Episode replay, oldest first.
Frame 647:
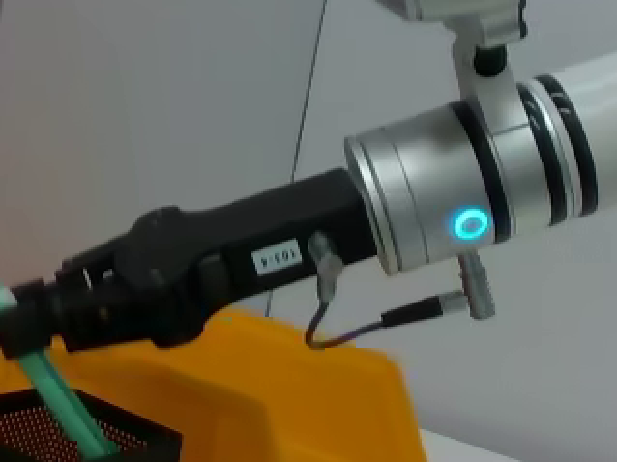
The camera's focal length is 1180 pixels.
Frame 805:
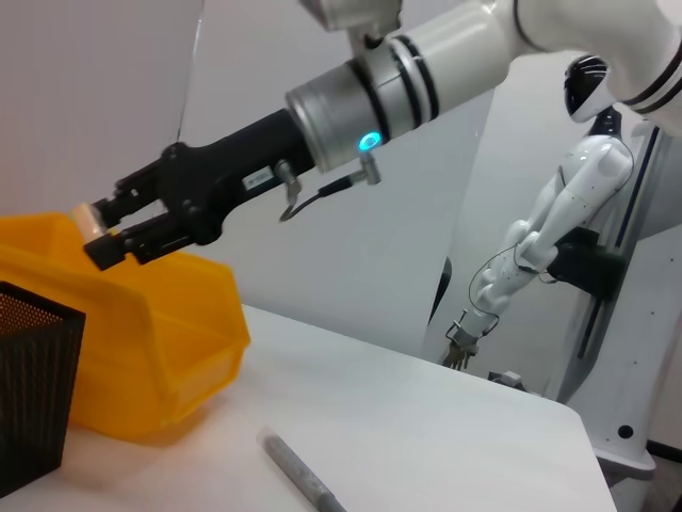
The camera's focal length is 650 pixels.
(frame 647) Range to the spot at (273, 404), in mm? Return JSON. {"answer_mm": 649}
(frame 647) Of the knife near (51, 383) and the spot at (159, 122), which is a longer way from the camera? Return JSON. {"answer": "spot at (159, 122)"}
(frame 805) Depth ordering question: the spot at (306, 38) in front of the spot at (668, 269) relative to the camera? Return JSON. {"answer": true}
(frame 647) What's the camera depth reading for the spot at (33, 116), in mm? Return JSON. {"answer_mm": 650}
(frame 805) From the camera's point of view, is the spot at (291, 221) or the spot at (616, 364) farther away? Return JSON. {"answer": "spot at (616, 364)"}
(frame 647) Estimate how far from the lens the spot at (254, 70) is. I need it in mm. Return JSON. {"answer_mm": 890}
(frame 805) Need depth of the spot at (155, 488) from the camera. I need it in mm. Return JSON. {"answer_mm": 438}
